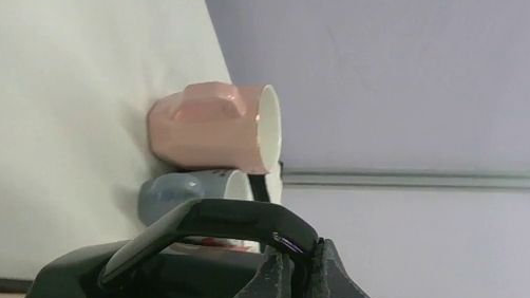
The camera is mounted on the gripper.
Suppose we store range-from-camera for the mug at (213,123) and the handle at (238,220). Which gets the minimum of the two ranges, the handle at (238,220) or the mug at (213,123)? the handle
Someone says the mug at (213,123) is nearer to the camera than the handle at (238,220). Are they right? no
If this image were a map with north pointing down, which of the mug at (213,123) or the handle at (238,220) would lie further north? the handle
